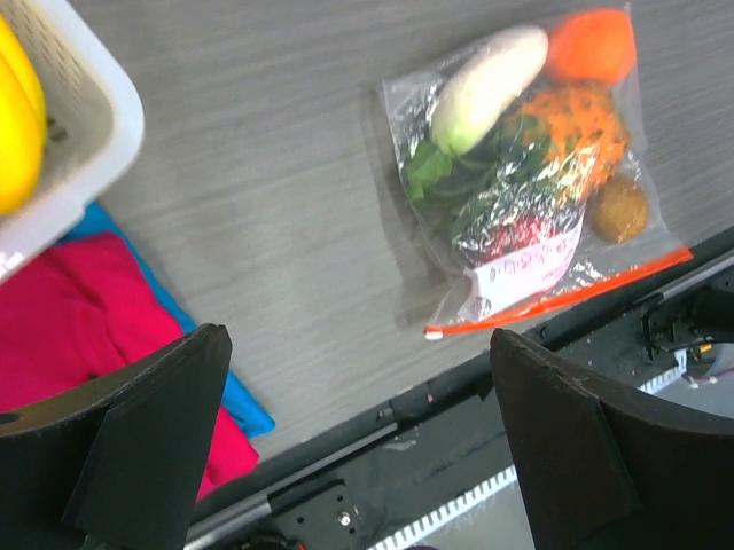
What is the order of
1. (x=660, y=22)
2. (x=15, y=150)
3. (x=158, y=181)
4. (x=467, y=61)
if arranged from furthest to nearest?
(x=660, y=22) > (x=467, y=61) > (x=158, y=181) > (x=15, y=150)

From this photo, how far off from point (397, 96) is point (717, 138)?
1.457 ft

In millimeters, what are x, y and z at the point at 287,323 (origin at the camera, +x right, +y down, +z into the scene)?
(-68, 39, 381)

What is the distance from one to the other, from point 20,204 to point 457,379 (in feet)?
1.30

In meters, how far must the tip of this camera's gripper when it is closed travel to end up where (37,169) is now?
0.19

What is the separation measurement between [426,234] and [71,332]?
10.80 inches

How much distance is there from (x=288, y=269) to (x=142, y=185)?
12.5 centimetres

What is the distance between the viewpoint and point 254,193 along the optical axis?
35.3 centimetres

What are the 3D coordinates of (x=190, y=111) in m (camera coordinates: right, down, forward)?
(-0.129, -0.121, 0.327)

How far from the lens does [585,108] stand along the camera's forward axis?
354 millimetres

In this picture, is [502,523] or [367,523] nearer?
[367,523]

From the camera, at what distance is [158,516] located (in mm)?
98

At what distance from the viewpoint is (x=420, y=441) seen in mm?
453

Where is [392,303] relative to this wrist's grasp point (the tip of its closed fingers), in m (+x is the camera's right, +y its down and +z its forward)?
(0.026, 0.005, 0.267)

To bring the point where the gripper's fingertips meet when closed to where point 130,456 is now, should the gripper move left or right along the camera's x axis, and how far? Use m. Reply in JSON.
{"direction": "left", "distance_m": 0.042}

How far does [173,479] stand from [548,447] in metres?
0.09

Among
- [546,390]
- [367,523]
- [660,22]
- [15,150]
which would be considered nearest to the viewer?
[546,390]

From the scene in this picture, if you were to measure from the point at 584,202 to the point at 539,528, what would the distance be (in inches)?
12.91

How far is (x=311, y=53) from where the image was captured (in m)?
0.35

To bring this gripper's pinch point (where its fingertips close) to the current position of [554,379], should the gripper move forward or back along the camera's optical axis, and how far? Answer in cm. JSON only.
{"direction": "back", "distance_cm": 5.1}

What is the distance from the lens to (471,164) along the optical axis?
1.209 ft

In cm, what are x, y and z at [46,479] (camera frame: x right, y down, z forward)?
(-4.6, 2.9, 6.3)

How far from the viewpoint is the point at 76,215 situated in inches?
8.73

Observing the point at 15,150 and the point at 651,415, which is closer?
the point at 651,415

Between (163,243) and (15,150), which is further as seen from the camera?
(163,243)

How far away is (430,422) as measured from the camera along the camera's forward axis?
0.46 m

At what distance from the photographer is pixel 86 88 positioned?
0.23 meters
